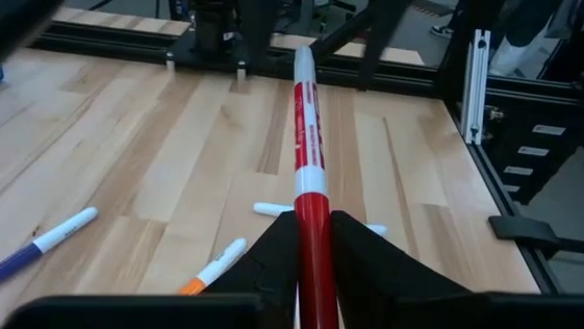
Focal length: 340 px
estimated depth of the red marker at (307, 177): 0.111 metres
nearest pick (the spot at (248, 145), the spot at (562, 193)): the spot at (248, 145)
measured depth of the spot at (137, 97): 0.443 metres
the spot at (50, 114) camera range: 0.395 metres
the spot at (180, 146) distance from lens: 0.375 metres
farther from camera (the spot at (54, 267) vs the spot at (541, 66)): the spot at (541, 66)
